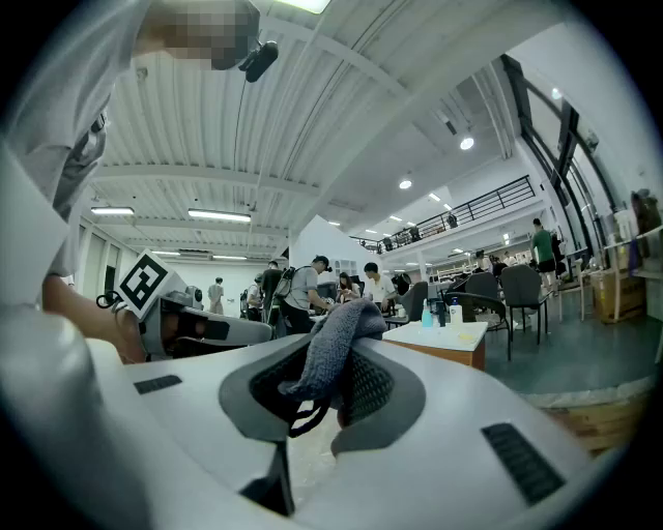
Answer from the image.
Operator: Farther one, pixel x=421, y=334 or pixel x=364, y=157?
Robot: pixel x=364, y=157
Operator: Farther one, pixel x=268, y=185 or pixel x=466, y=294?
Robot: pixel x=268, y=185
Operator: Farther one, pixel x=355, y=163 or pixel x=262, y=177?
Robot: pixel x=262, y=177
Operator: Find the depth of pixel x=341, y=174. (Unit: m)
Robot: 2.03 m
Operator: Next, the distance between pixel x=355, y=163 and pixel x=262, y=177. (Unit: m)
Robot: 1.40 m
